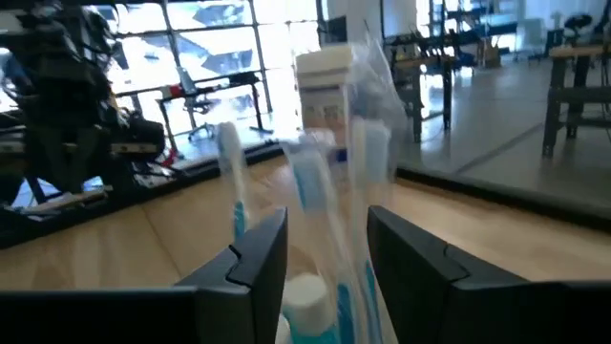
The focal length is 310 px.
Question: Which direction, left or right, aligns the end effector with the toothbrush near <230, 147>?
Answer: Left.

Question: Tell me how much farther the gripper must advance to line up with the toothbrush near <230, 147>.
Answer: 5.4 in.

